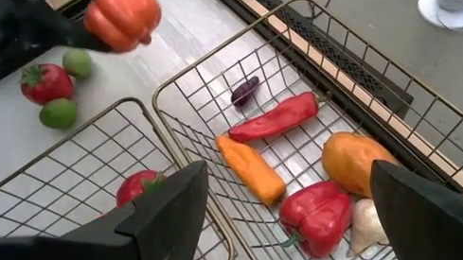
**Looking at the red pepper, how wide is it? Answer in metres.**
0.035

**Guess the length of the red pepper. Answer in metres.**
0.116

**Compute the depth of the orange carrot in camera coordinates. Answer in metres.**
0.381

